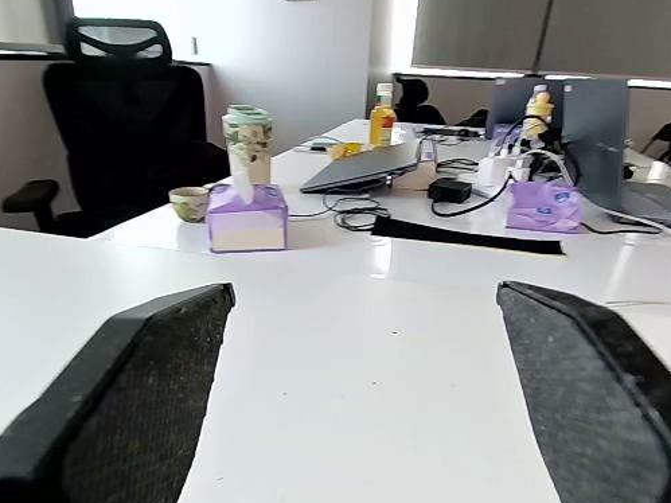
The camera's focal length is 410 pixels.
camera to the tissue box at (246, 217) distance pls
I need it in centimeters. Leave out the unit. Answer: 52.7
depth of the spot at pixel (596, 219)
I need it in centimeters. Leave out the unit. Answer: 71.2
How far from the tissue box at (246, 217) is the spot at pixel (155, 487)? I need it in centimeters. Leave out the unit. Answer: 47.6
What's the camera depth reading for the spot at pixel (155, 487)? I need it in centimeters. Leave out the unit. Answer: 6.6
